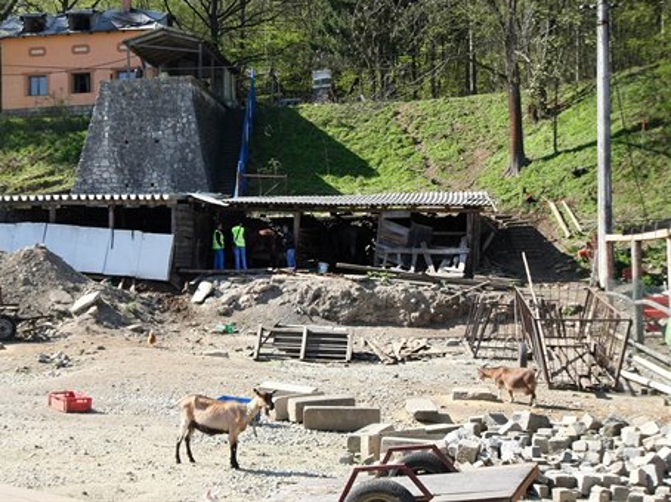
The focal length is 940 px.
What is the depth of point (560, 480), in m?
9.727
